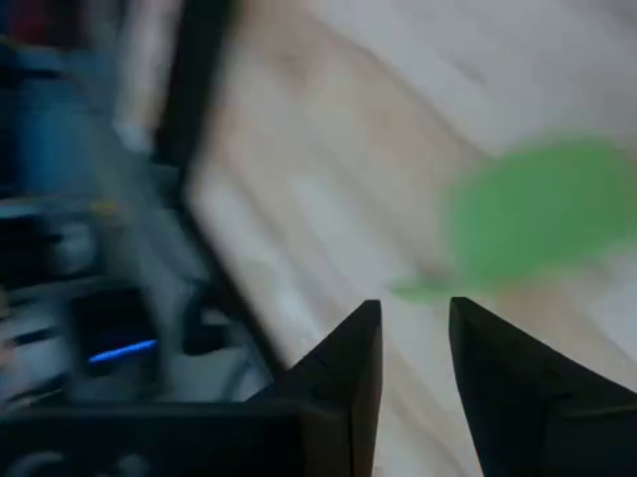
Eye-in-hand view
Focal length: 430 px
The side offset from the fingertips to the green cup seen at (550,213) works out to 6.7 cm to the right.
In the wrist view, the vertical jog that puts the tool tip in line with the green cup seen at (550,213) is 0.3 cm up.
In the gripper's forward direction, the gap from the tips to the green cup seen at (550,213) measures 8.7 cm.
